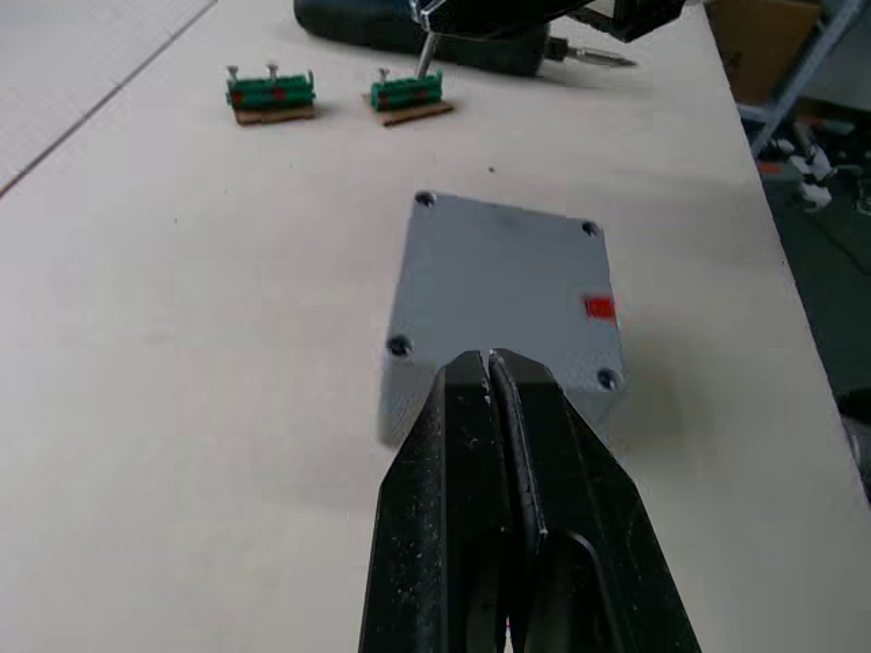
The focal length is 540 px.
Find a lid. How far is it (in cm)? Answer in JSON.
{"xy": [511, 287], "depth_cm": 17.2}
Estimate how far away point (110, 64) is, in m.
0.314
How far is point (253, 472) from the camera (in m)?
0.179
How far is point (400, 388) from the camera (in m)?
0.162
